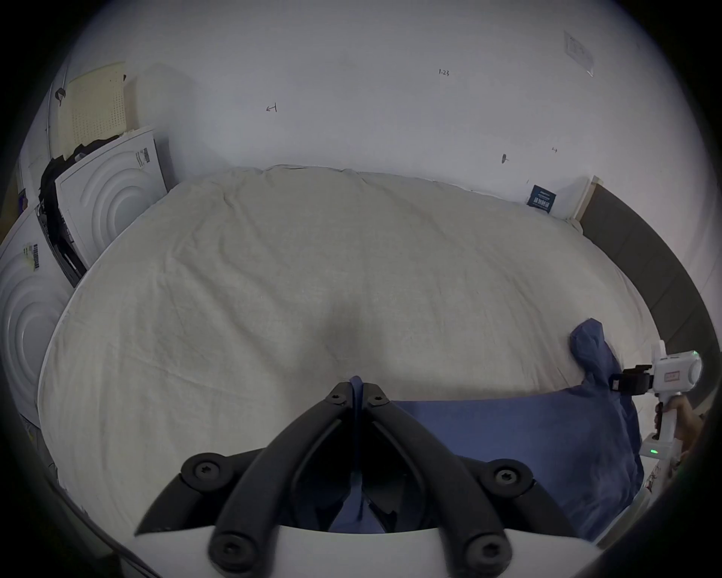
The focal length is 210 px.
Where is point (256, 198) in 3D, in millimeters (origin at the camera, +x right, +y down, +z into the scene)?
(-279, -245, 494)

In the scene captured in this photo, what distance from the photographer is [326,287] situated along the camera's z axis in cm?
29.6

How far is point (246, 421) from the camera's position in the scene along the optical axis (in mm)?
168

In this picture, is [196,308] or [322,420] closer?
[322,420]

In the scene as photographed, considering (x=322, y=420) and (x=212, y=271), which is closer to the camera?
(x=322, y=420)

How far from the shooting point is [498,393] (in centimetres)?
20.6

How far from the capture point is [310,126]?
2.160 ft

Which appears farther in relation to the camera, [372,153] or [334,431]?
[372,153]

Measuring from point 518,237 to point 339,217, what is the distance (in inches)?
19.58

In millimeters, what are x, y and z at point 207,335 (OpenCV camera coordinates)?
(-194, 58, 222)

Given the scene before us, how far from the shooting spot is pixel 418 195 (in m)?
0.59

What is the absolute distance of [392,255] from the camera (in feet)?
1.19

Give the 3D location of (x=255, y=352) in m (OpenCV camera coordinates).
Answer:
(-0.121, 0.071, 0.218)

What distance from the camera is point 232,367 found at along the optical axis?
20.2cm

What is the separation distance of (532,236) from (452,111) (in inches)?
21.54

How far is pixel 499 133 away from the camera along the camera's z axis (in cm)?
59.8

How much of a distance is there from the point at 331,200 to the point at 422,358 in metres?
0.43

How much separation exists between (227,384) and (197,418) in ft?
0.18

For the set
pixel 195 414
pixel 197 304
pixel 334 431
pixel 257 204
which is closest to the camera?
pixel 334 431

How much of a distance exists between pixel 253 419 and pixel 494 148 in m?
1.09

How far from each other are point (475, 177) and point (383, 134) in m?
0.43

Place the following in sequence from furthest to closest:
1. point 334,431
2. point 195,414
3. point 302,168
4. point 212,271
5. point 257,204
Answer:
point 302,168
point 257,204
point 212,271
point 195,414
point 334,431

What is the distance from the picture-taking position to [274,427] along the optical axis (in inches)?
6.65
